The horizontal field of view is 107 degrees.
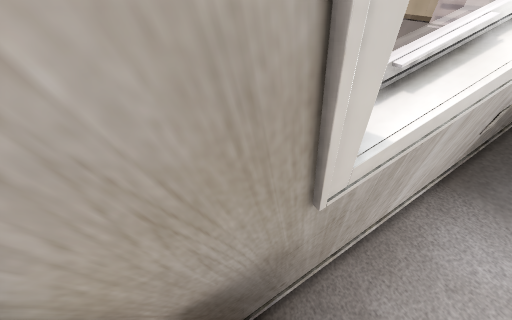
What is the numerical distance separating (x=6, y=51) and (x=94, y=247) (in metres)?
0.146

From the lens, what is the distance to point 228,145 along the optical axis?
0.528 feet

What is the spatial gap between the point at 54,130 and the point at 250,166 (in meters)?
0.138

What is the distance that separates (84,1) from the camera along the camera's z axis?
77 millimetres

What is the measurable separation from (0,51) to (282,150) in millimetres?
184

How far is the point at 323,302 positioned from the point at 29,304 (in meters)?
0.930

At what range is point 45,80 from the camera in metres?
0.085

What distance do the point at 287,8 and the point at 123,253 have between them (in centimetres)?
24.0

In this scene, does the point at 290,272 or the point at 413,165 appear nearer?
the point at 413,165

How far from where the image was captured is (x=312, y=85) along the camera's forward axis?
16.6 cm

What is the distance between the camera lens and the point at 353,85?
0.171 m

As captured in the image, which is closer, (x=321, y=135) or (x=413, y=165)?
(x=321, y=135)

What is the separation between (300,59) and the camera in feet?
0.471

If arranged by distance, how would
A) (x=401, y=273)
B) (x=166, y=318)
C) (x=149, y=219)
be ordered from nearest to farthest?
1. (x=149, y=219)
2. (x=166, y=318)
3. (x=401, y=273)

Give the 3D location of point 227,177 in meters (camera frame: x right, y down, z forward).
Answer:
(-0.028, 0.017, 0.185)

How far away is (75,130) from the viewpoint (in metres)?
0.102

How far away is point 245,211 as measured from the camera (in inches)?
9.55

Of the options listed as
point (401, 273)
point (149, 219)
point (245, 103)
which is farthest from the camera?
point (401, 273)

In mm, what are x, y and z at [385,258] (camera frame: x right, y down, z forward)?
(588, 447, 862)

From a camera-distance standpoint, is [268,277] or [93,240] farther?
[268,277]

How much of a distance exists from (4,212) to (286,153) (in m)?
0.208

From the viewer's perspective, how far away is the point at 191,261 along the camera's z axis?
254mm

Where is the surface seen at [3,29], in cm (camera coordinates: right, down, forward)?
(-9.5, -4.9, 7.1)
